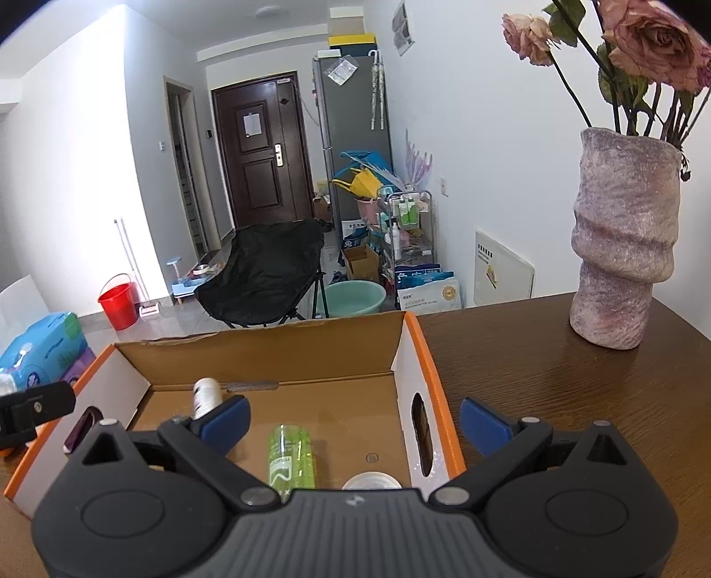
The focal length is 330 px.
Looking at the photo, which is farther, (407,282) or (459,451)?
(407,282)

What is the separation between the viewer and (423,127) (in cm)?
160.9

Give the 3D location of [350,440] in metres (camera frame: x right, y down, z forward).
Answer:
(-0.006, 0.097, 0.257)

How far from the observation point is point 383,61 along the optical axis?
202.2cm

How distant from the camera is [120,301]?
6.976 feet

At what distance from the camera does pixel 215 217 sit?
11.664 ft

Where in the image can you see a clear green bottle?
(291, 458)

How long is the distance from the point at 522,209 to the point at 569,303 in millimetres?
622

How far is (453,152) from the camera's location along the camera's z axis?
1.304m

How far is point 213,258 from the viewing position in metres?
3.258

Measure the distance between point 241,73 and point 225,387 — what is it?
456.3cm

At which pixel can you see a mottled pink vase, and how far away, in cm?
[622,249], 24.3 cm

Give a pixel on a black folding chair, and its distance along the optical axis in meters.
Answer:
(267, 271), 1.495 meters

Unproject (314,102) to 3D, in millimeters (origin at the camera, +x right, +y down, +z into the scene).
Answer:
(-553, -2818, 3571)

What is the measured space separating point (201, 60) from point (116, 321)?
11.178 feet

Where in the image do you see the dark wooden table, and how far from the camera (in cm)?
(556, 369), 29.5 cm

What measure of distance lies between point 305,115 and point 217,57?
1.529 meters

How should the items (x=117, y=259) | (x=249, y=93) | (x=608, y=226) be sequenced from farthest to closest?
(x=249, y=93) > (x=117, y=259) > (x=608, y=226)

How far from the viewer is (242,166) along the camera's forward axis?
3.888 metres

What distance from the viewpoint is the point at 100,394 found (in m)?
0.255

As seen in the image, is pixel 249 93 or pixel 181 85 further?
pixel 249 93
